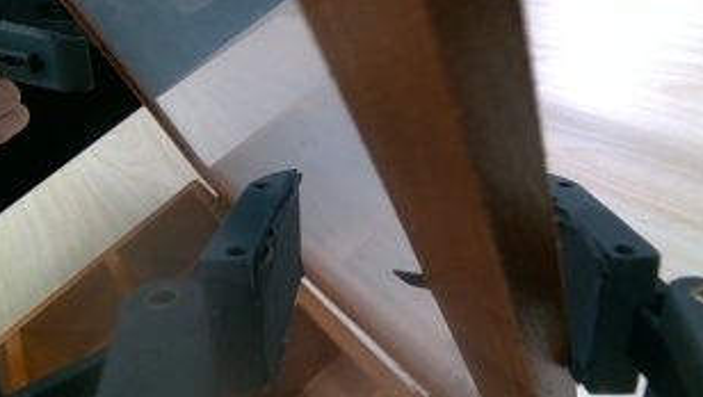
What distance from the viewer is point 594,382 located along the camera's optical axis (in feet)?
0.25

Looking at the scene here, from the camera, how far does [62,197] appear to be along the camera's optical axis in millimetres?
470

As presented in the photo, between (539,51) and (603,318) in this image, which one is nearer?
(603,318)

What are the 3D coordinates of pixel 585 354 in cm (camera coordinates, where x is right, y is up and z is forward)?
(3.6, -2.4, 7.6)

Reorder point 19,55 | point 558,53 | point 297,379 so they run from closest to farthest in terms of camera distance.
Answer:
point 19,55, point 297,379, point 558,53

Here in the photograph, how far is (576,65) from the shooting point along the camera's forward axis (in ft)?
1.06

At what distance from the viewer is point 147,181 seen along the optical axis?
1.419ft

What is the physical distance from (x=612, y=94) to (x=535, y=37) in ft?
0.29

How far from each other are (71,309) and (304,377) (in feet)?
0.50

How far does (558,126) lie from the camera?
0.973 ft

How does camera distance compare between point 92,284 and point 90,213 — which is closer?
point 92,284

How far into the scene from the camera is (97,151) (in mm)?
505

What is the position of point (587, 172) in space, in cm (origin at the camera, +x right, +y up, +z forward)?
(13.0, 1.4, 26.7)

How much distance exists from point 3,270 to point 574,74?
47.5cm

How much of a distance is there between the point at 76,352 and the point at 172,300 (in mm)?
287

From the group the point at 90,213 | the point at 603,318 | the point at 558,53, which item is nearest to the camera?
the point at 603,318

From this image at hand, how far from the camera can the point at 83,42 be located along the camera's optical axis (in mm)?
211

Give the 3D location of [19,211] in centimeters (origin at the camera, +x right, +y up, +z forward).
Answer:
(-31.9, -1.2, 48.5)

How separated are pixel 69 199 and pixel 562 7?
457 mm

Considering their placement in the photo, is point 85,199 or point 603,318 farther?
point 85,199

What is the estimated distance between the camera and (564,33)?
0.35 metres

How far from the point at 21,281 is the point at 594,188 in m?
0.43

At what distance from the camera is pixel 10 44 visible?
0.21m
